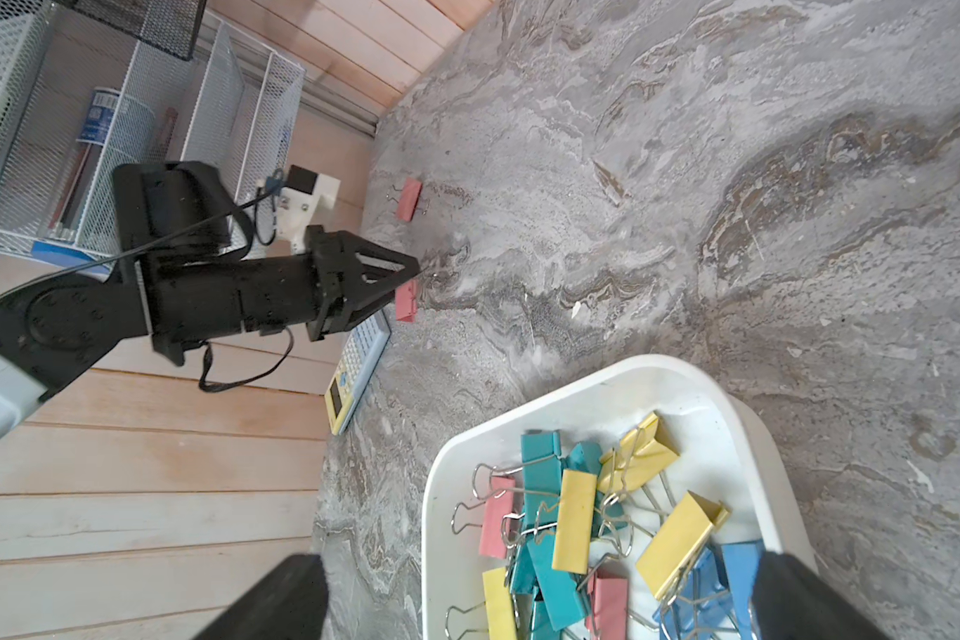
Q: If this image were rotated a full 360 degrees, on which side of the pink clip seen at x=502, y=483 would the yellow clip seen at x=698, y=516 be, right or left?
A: right
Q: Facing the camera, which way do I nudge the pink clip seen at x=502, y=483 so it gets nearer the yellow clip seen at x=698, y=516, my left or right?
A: left
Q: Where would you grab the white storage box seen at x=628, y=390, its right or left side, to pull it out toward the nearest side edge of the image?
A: right
